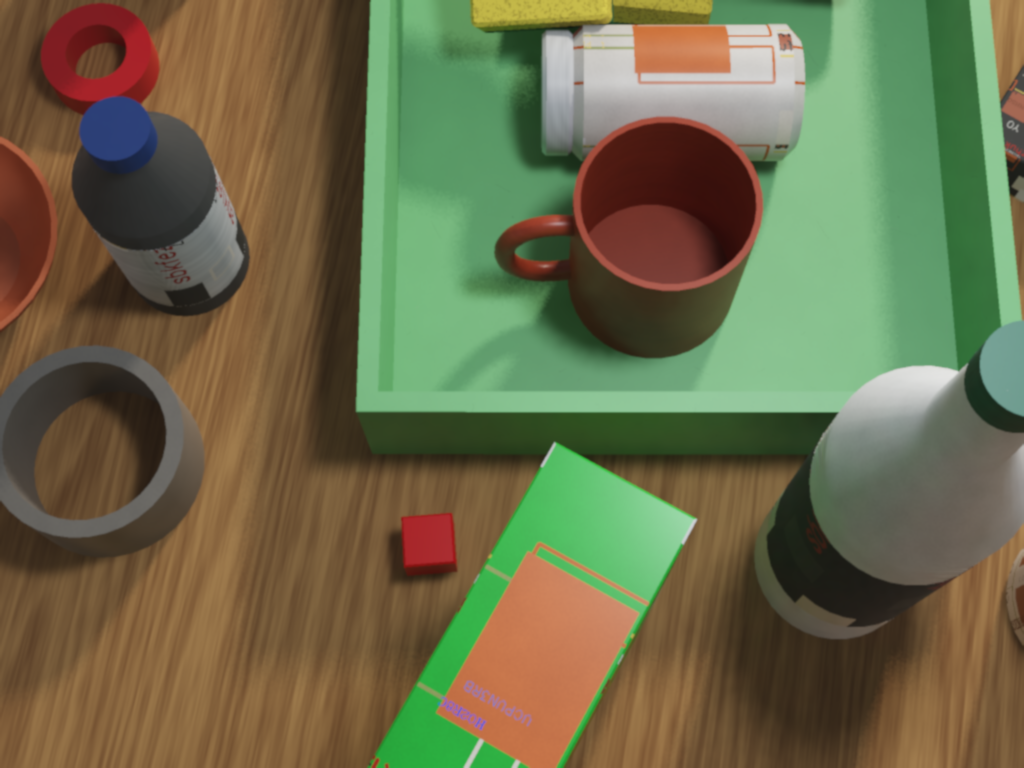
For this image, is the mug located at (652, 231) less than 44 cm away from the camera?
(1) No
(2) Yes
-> (1)
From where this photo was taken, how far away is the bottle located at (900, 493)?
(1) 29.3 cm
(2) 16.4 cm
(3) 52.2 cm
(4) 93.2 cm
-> (3)
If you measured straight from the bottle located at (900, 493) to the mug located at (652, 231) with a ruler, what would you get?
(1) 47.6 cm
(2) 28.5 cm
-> (2)
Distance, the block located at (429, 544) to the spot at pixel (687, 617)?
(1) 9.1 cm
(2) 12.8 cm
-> (2)
